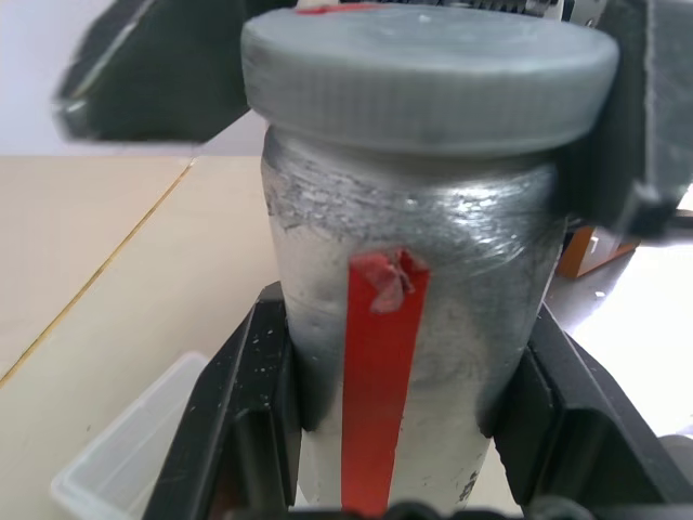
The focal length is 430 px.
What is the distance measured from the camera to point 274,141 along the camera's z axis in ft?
0.189

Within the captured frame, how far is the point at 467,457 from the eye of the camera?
79 mm

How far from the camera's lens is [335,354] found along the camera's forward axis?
2.51 inches

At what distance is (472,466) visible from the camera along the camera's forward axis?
0.084 meters

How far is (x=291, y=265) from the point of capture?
0.061 metres

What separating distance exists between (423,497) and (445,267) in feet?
0.179

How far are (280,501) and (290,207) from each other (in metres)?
0.050

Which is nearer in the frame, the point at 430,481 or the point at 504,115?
the point at 504,115

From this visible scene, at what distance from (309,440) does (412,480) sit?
21 mm

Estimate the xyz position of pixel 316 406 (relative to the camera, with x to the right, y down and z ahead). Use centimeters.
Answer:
(-0.6, 2.5, 7.4)

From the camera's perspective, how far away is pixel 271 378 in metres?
0.064

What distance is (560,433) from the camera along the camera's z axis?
0.061 meters

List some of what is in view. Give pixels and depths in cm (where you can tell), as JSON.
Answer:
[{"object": "clear box", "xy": [130, 460]}, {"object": "jar", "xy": [406, 358], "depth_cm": 6.0}]

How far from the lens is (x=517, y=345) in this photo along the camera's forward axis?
6.4 centimetres

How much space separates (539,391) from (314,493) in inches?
2.32

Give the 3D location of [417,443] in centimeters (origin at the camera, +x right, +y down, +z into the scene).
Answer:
(1.2, 3.1, 7.1)

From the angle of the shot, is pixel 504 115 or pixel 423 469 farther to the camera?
pixel 423 469
